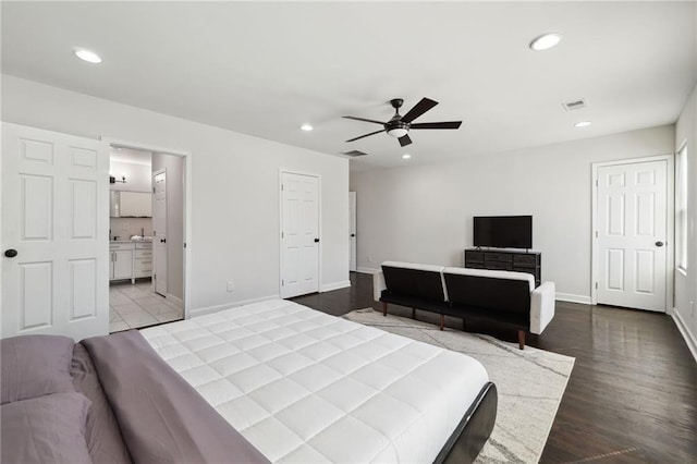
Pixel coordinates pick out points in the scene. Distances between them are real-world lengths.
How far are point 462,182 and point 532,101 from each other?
2.81 meters

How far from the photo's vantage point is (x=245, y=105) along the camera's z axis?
11.3 feet

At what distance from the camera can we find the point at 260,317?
2295mm

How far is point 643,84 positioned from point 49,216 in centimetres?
572

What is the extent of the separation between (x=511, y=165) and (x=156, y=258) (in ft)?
21.6

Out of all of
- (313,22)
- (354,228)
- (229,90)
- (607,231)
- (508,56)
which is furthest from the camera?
(354,228)

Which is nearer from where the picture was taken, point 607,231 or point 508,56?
point 508,56

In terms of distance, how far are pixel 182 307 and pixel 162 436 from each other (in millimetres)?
3679

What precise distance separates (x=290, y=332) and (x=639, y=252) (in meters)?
5.13

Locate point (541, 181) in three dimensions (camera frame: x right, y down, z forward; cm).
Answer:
(325, -85, 519)

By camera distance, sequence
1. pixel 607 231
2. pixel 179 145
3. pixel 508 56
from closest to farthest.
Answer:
1. pixel 508 56
2. pixel 179 145
3. pixel 607 231

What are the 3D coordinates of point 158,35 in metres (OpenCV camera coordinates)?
(-1.35, -1.39, 2.19)

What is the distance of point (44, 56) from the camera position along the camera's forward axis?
2463 millimetres

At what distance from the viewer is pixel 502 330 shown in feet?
11.8

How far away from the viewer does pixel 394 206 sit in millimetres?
7211

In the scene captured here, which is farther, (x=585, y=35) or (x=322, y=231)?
(x=322, y=231)

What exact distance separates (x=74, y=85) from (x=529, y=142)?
588 centimetres

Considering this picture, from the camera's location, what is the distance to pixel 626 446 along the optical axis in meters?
1.75

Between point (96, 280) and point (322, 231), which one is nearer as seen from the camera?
point (96, 280)

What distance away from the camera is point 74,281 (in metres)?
3.05

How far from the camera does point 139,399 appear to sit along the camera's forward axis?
1.15m

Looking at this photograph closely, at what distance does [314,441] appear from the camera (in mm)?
1004

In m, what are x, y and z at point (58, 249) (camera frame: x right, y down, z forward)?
(-2.77, 0.17, 2.95)
